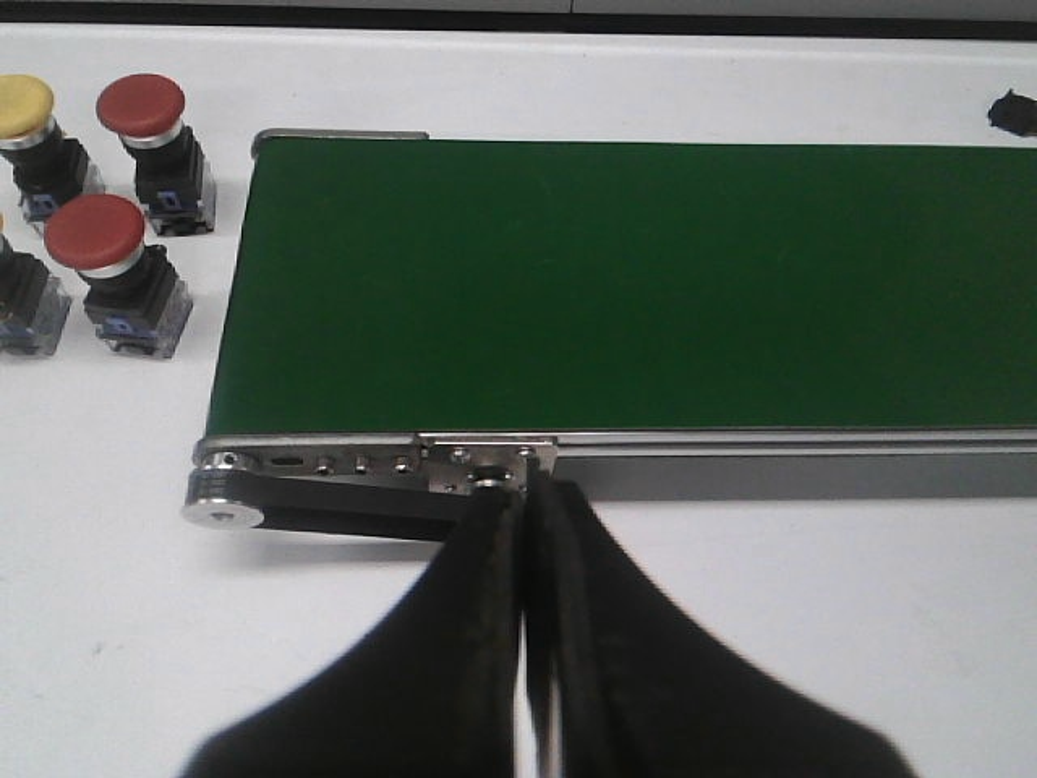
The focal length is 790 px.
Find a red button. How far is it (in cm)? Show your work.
Location: (138, 106)
Endpoints: (98, 106), (183, 106)
Size in pixels = 183 - 98 = 85 px
Actual size ≈ 3.7 cm
Distance from the camera = focal length * actual size / size in pixels = 790 * 3.7 / 85 = 34.4 cm
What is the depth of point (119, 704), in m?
0.302
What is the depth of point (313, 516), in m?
0.289
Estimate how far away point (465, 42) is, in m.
0.512
